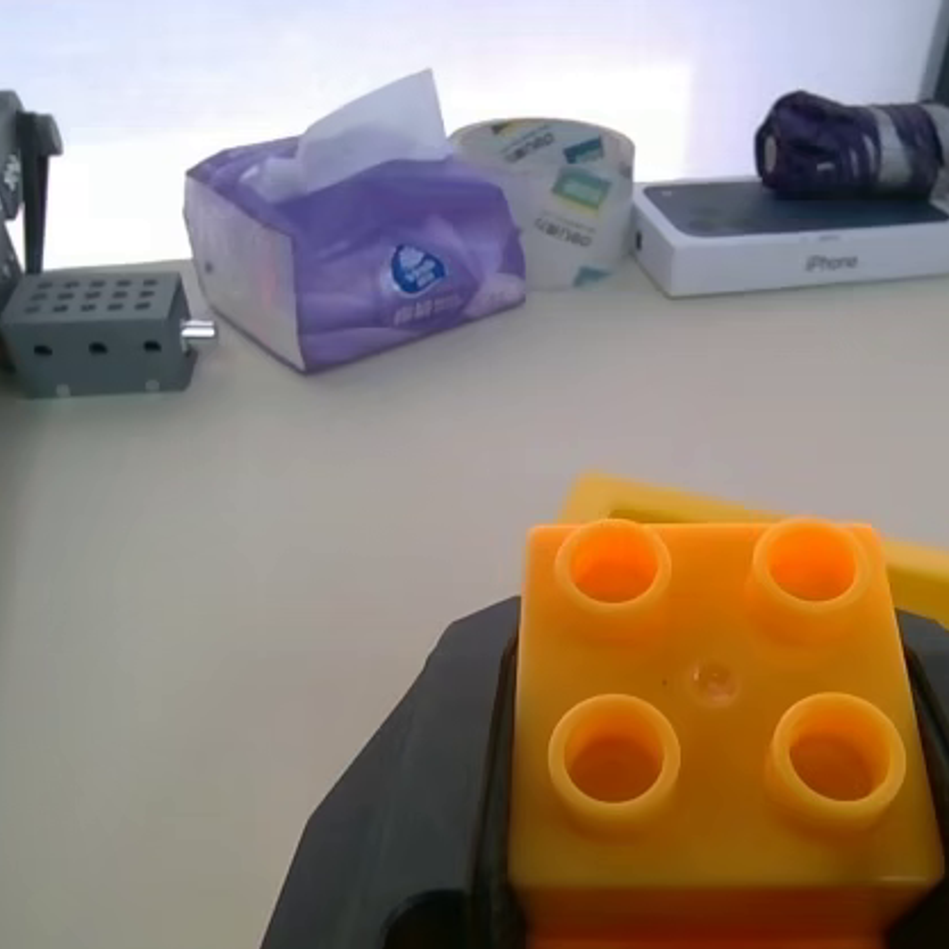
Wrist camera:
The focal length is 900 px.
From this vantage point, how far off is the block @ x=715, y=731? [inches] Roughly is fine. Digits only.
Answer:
3
